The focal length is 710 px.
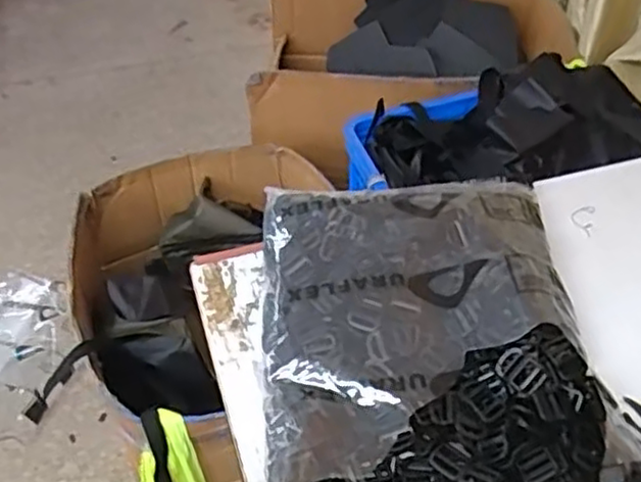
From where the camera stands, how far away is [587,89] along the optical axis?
114.4cm

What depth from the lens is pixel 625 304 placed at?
0.672 m

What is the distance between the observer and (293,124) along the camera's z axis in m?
1.267

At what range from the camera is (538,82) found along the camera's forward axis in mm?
1087

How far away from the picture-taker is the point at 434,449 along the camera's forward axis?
1.666 feet

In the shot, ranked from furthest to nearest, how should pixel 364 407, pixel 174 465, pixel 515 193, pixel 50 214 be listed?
1. pixel 50 214
2. pixel 174 465
3. pixel 515 193
4. pixel 364 407

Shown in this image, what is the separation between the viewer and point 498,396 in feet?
1.737

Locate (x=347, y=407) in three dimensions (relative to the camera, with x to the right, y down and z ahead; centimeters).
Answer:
(2.0, 12.5, 52.8)

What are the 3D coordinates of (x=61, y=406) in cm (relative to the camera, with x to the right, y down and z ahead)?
(-50.2, 32.3, 140.1)

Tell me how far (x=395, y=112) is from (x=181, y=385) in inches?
20.57

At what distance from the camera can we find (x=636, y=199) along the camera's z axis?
2.404 ft

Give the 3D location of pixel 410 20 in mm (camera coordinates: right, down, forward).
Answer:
(190, -460, 1502)

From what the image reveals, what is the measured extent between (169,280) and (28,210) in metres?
0.738

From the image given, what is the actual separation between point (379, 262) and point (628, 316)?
0.258m

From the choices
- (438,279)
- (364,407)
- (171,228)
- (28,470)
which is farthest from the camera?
(28,470)

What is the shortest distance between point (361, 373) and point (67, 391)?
1030 mm

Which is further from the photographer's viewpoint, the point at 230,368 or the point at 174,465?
the point at 174,465

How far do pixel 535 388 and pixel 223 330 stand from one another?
0.878ft

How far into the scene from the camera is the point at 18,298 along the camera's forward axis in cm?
152.0

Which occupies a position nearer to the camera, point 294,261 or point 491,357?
point 491,357

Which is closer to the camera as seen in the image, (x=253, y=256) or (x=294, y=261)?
(x=294, y=261)

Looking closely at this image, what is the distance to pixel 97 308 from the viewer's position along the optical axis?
115.1 cm

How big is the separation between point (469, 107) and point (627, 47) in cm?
28.5
